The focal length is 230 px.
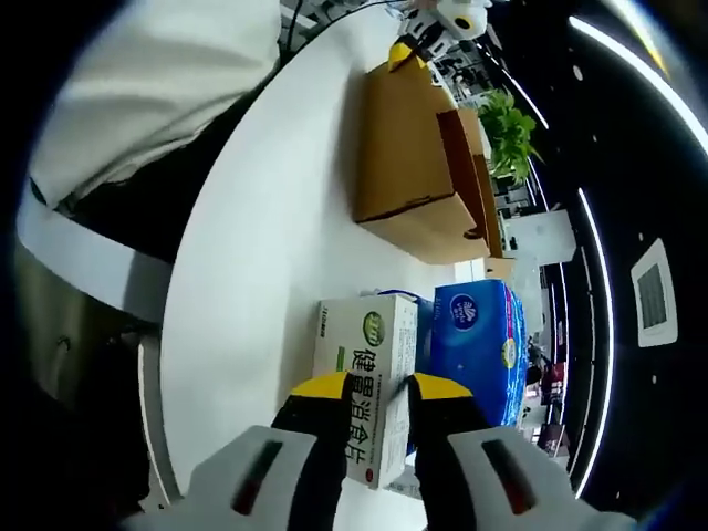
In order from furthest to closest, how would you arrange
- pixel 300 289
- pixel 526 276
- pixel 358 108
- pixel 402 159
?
pixel 526 276 > pixel 358 108 > pixel 402 159 > pixel 300 289

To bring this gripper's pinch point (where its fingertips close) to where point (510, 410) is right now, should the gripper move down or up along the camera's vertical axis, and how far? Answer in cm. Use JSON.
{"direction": "down", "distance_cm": 3.9}

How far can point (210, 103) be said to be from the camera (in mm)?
115

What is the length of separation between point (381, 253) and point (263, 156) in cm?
14.2

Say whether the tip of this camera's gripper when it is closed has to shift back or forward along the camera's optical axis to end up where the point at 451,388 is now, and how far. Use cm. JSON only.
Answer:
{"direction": "back", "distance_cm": 4.0}

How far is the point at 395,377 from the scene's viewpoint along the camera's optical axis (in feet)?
0.366

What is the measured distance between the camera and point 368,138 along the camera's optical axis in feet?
0.748

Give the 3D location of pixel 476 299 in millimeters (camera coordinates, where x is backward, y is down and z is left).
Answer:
(-137, 19, -66)

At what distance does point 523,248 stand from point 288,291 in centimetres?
554.9

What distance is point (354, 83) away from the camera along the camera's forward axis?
243 millimetres

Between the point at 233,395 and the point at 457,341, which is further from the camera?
the point at 457,341

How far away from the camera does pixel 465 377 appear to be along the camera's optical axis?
12.5 cm

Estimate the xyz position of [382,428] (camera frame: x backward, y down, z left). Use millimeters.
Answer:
(-101, 83, -5)

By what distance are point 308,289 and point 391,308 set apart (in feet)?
0.205

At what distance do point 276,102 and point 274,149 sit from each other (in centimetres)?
5.0

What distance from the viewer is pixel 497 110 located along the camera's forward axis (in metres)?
0.629

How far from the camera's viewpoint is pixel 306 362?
0.467ft

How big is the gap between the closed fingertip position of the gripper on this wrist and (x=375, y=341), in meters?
0.020

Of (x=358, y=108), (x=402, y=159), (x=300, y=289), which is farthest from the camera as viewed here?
(x=358, y=108)

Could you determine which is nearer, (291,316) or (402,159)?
(291,316)

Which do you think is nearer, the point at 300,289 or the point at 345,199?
the point at 300,289

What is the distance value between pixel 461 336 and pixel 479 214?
0.212m

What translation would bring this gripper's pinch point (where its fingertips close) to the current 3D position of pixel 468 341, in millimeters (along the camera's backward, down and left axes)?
(-4, -11, -48)

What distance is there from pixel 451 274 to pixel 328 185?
30.9 cm

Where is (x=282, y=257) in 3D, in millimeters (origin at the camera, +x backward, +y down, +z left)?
(-140, -8, 57)

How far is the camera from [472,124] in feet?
1.241

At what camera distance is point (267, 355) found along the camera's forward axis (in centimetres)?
12.0
